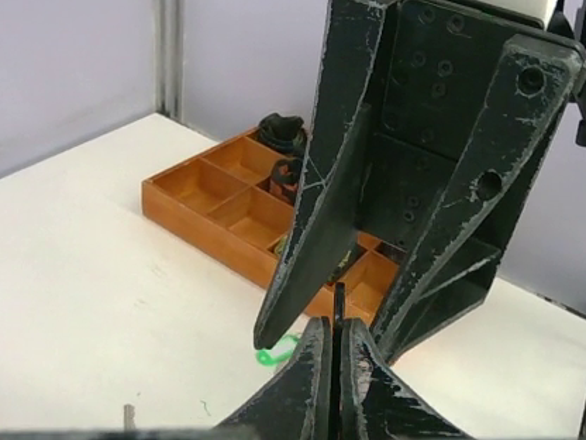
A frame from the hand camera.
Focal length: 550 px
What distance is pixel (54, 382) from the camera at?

18.9in

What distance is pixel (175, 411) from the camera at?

18.5in

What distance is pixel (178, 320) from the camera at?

21.8in

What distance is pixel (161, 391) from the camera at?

19.1in

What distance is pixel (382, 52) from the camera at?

7.3in

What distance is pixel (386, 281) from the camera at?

23.8in

